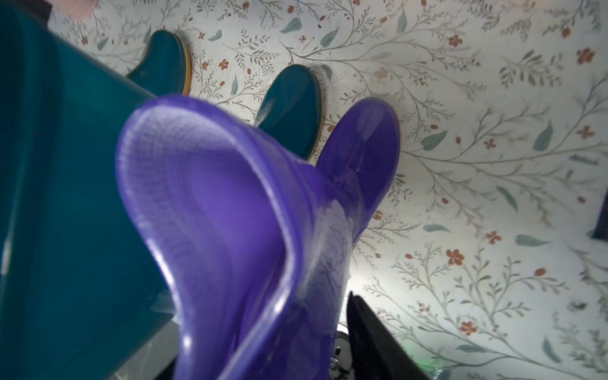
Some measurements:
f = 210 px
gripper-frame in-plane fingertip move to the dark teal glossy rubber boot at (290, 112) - left 1 cm / up 5 cm
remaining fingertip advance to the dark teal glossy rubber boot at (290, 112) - 21 cm
